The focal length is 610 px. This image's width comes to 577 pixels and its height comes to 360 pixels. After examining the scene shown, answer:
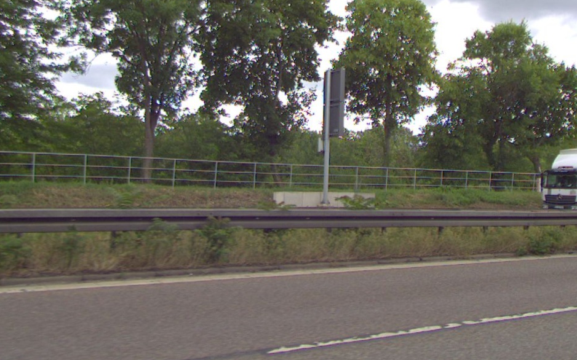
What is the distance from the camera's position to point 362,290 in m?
7.71

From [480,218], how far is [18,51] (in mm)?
22932

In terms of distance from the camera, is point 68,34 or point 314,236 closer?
point 314,236

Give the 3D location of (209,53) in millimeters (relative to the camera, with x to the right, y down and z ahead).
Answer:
(-4501, -6901, 34245)

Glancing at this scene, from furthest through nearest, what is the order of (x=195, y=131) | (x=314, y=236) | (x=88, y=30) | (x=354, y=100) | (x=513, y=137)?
1. (x=513, y=137)
2. (x=354, y=100)
3. (x=195, y=131)
4. (x=88, y=30)
5. (x=314, y=236)

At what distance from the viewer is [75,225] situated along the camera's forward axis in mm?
8393

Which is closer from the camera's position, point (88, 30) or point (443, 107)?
point (88, 30)

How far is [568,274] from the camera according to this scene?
31.8ft

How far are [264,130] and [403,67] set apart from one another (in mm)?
9791

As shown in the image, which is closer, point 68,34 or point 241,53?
point 68,34

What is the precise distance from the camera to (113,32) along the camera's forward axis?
31519 millimetres

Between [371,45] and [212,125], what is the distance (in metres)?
11.9

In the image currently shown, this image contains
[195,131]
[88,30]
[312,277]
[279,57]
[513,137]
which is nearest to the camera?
[312,277]

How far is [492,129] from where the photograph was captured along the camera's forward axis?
45368mm

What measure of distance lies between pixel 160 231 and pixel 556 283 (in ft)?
19.0

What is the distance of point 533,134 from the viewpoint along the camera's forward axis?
159 ft

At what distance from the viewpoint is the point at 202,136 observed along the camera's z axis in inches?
1350

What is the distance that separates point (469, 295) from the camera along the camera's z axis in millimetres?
7624

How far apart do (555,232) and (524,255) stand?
2036mm

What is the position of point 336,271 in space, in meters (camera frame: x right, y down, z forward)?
(0.73, 1.34, 9.27)

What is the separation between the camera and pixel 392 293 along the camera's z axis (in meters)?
7.65

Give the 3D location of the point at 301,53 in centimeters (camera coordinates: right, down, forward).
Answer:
(83, -757, 3771)

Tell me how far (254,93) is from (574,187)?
1790 centimetres
